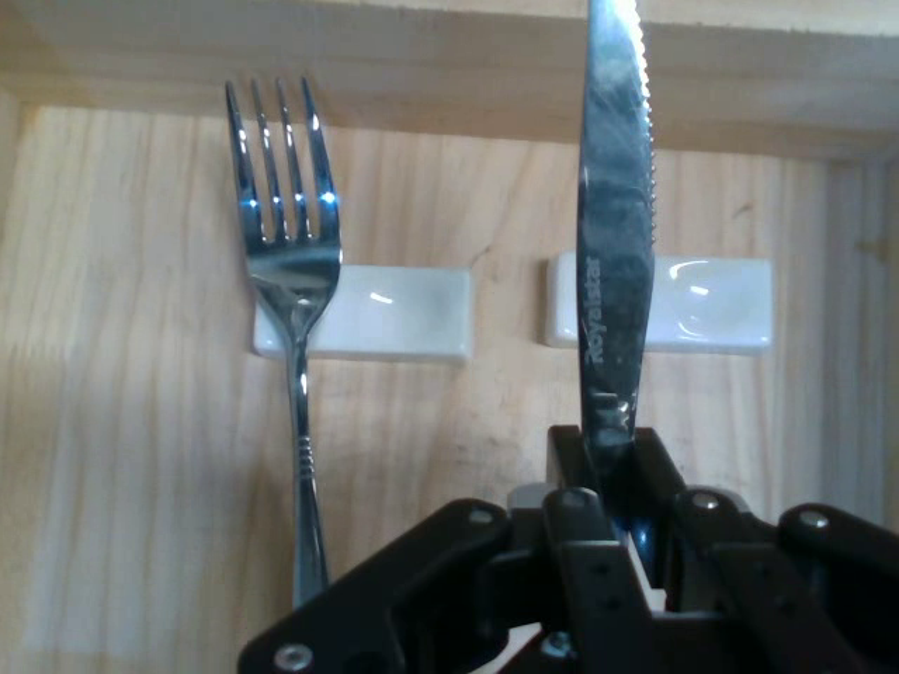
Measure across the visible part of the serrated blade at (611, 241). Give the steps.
Physical span ≈ 1.4 cm
Edge pixels: (578, 241), (651, 241)
Apparent span = 651 − 578 = 73 px
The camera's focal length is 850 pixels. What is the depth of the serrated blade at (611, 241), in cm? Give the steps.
Depth = focal length × physical span / apparent span = 850 × 1.4 / 73 = 16.3 cm
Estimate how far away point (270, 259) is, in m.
0.293
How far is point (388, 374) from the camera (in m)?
0.309
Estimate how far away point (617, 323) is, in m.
0.171
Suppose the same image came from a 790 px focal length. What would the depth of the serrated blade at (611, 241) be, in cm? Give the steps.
Depth = focal length × physical span / apparent span = 790 × 1.4 / 73 = 15.2 cm
